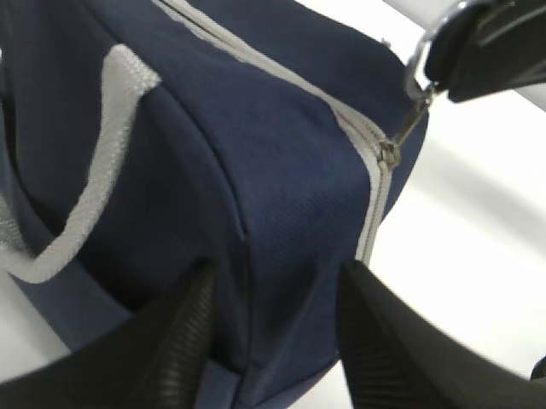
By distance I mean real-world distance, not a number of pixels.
**Question:** Compute the norm of the vector from the point at (320, 193) to the point at (124, 368).
**Answer:** ~0.066 meters

**Question:** Find the bag and give the pixel. If it isn't there, say N/A.
**Answer:** (214, 170)

